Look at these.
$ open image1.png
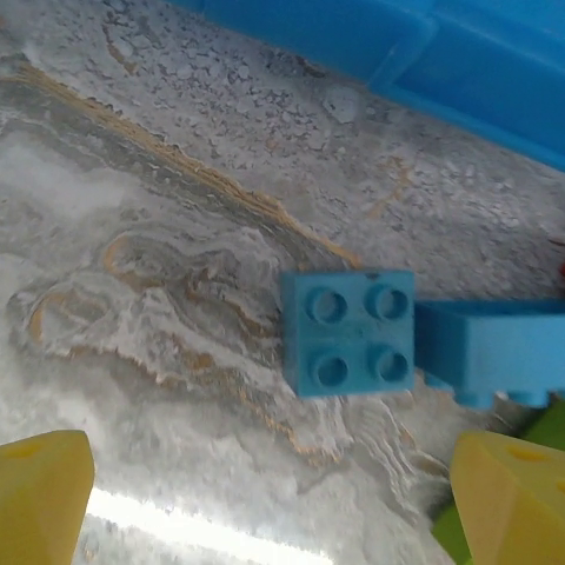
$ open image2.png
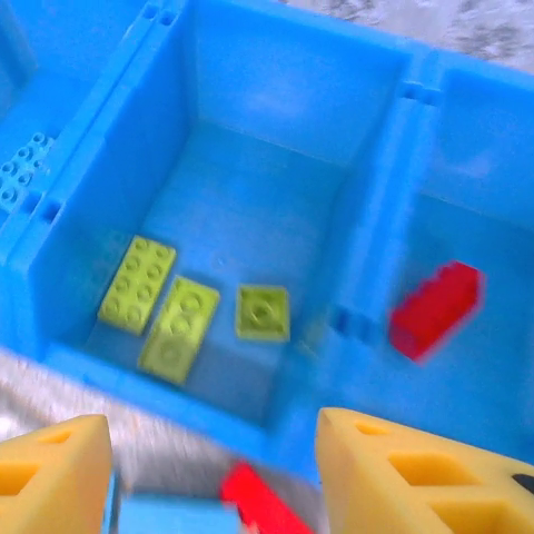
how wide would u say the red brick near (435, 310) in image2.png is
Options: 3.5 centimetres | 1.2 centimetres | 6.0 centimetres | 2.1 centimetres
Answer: 3.5 centimetres
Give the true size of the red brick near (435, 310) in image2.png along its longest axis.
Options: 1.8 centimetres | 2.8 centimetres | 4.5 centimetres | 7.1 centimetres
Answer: 7.1 centimetres
